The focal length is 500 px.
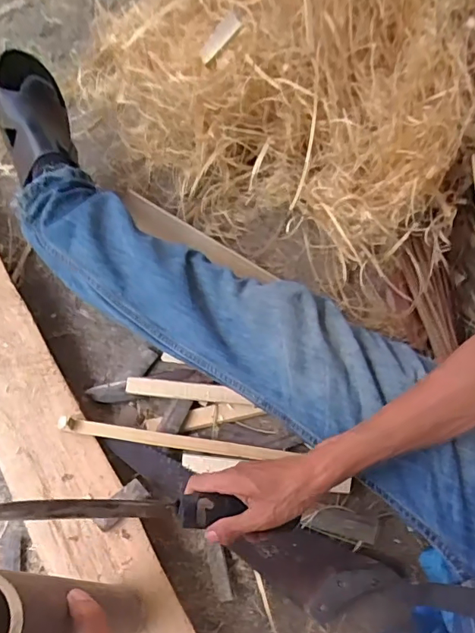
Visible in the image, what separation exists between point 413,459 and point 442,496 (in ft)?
0.147

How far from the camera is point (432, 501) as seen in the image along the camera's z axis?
43.7cm

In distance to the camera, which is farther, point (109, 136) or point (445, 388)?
point (109, 136)

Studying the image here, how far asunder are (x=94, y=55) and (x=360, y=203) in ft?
1.913

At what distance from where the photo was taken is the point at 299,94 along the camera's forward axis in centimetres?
80.0

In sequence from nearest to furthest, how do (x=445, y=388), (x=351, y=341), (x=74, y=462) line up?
(x=445, y=388) → (x=351, y=341) → (x=74, y=462)

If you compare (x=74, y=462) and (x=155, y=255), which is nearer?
(x=74, y=462)

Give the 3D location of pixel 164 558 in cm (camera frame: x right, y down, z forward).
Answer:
(-9.9, 33.2, 61.7)

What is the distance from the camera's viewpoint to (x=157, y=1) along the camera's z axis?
1.062m

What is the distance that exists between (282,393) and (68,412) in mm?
303

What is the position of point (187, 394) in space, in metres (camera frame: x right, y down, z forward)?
(-0.071, 0.123, 0.709)

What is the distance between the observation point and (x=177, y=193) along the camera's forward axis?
35.95 inches

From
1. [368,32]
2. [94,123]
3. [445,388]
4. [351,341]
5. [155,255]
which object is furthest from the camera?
[94,123]

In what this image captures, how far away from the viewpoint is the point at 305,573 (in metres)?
0.579

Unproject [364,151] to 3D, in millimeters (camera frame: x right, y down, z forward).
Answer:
(179, -208, 771)

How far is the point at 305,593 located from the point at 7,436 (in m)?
0.444

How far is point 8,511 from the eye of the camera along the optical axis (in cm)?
41.9

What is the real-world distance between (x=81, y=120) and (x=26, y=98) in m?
0.178

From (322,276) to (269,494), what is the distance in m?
0.475

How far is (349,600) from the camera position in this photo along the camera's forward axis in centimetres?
55.6

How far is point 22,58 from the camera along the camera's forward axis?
32.07 inches

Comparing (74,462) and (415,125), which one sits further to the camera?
(415,125)

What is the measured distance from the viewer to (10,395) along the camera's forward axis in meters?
0.685
